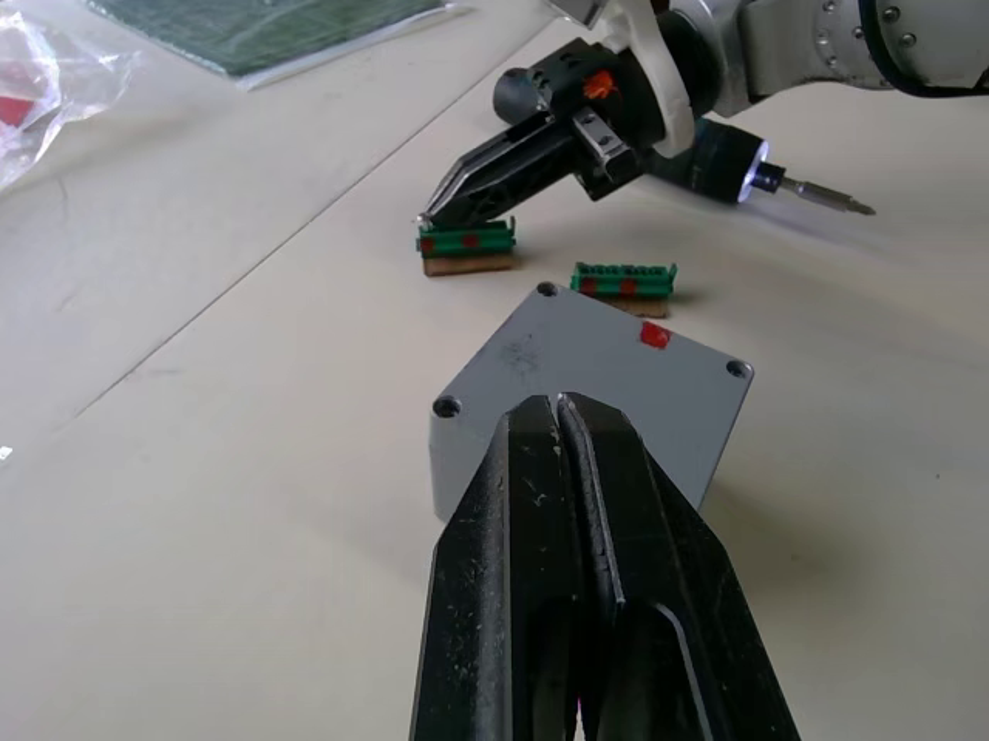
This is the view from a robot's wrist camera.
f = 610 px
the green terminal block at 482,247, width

0.021 m

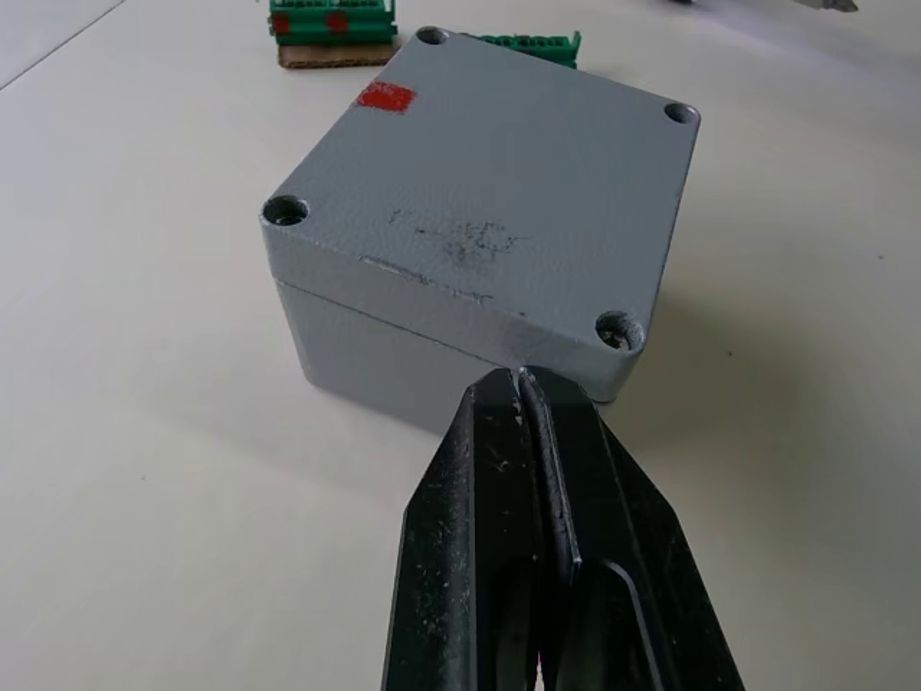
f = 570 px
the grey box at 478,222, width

0.072 m

